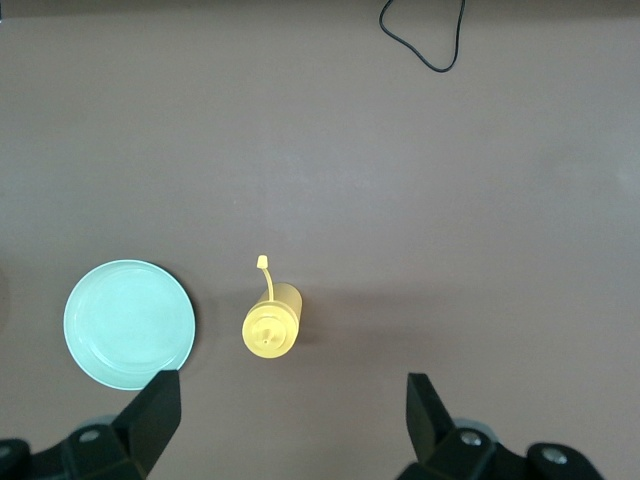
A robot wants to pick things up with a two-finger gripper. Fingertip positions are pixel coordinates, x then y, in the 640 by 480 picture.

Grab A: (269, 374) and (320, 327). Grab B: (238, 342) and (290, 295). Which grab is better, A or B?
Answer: B

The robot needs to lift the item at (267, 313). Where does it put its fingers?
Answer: [[238, 338], [297, 300]]

